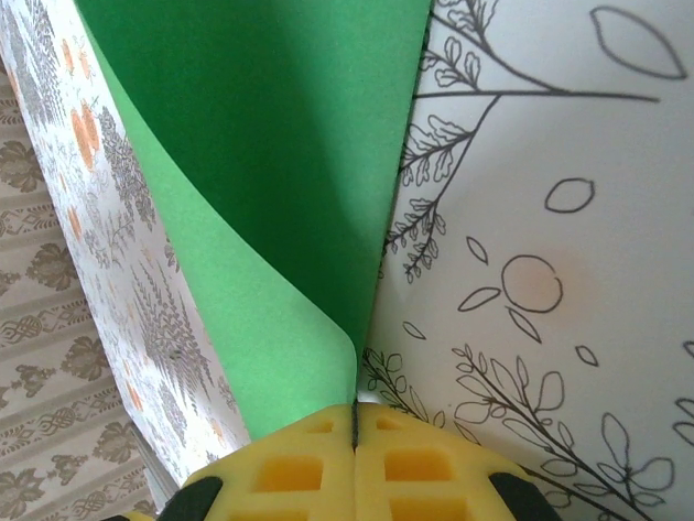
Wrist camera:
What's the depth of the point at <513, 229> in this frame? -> Its depth is about 6.0 centimetres.
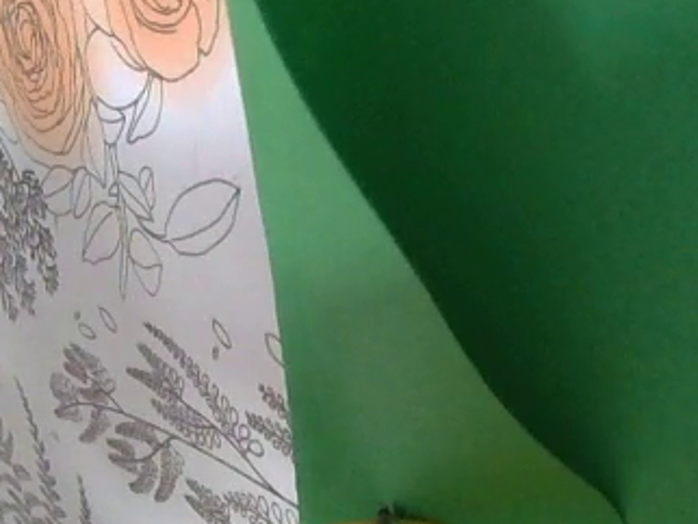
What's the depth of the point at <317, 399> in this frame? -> Its depth is about 9.5 centimetres.
